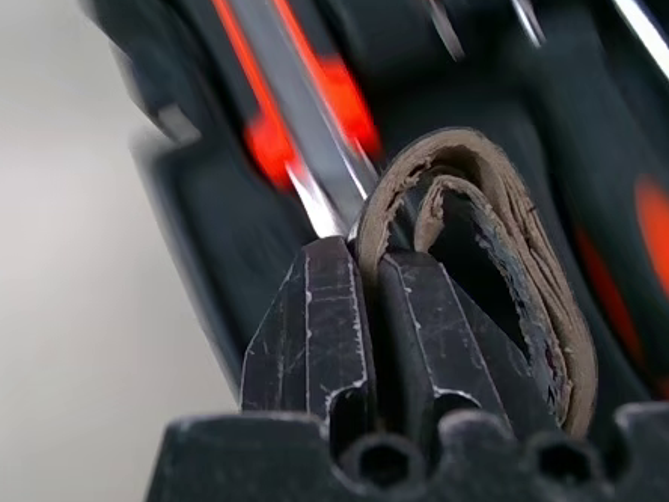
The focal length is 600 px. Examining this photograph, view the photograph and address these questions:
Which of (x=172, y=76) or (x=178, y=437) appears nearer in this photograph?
(x=178, y=437)

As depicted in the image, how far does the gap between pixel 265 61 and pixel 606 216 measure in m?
0.080

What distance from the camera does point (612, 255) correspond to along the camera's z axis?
0.116m

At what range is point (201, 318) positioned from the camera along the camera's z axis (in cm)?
11.9

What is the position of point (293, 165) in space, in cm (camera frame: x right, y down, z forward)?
(-0.9, -1.9, 12.8)

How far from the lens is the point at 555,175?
12.1 centimetres

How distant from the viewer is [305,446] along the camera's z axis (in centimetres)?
5.9

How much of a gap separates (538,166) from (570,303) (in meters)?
0.028

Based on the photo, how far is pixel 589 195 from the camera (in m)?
0.120

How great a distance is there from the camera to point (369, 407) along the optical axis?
64 millimetres

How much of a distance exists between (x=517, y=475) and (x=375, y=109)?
94 millimetres

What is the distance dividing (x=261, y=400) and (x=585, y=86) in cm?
10.3

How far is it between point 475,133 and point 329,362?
0.231ft

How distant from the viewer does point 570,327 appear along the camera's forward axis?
0.380 ft

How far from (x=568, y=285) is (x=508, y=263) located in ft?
0.039

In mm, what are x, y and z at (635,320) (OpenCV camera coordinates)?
(57, 13, 113)

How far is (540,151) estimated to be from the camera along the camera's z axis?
12.3cm

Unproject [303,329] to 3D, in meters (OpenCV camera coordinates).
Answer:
(-0.004, 0.010, 0.073)

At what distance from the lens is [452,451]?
0.058m

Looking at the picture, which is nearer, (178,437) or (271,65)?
(178,437)

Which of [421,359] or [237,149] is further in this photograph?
[237,149]
